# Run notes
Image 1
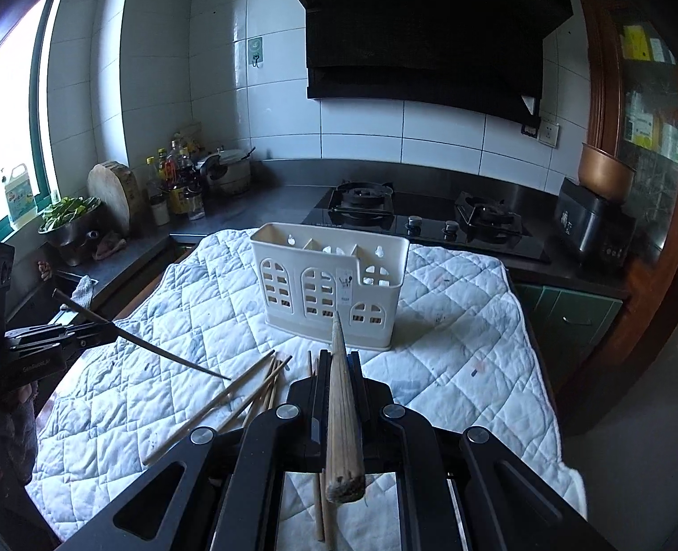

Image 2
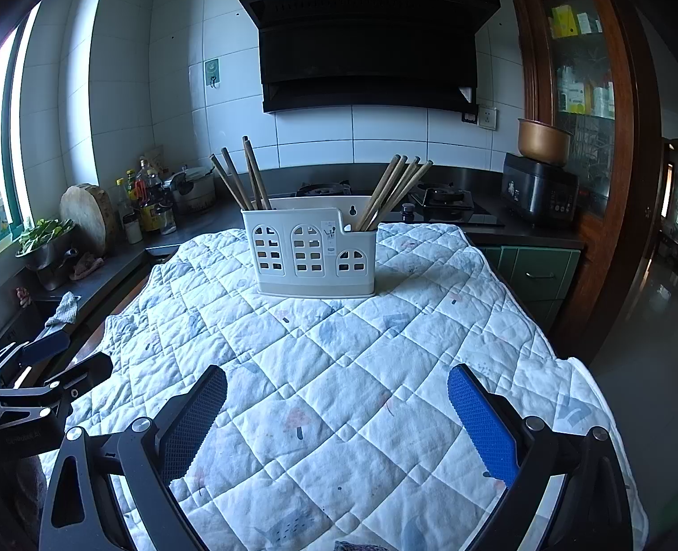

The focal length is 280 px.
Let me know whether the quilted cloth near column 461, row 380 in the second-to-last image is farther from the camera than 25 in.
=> nope
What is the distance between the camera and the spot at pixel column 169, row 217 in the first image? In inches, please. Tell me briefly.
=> Close to 34.0 in.
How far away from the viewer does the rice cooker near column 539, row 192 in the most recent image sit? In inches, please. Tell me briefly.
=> It's roughly 28.1 in from the lens.
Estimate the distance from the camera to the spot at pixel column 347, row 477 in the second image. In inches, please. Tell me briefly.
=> 7.3 in, roughly.
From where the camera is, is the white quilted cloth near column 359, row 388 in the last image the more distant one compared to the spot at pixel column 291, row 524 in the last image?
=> yep
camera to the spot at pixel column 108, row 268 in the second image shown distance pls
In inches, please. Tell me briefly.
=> 25.3 in or so.
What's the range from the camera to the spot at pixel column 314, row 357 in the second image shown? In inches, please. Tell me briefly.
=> About 12.3 in.
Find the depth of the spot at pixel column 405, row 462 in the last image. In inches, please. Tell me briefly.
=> Around 7.7 in.
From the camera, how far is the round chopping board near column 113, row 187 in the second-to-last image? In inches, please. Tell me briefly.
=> 25.4 in, roughly.
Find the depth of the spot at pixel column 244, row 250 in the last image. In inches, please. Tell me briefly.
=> 23.5 in, roughly.
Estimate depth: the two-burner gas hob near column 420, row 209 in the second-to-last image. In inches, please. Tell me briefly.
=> Estimated at 35.1 in.
